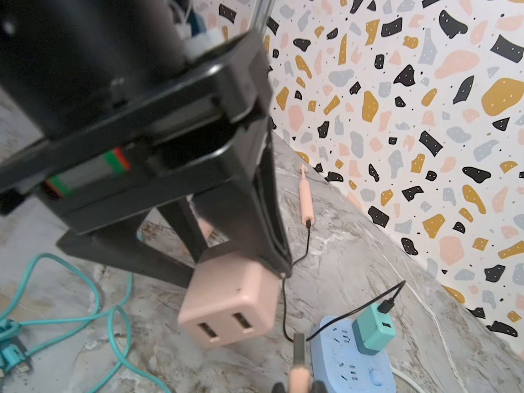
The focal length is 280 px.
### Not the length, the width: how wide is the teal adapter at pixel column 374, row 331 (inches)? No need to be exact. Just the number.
2

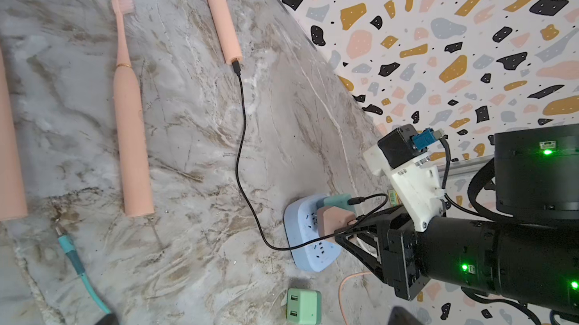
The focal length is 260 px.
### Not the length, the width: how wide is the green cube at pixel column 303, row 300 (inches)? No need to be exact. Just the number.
2

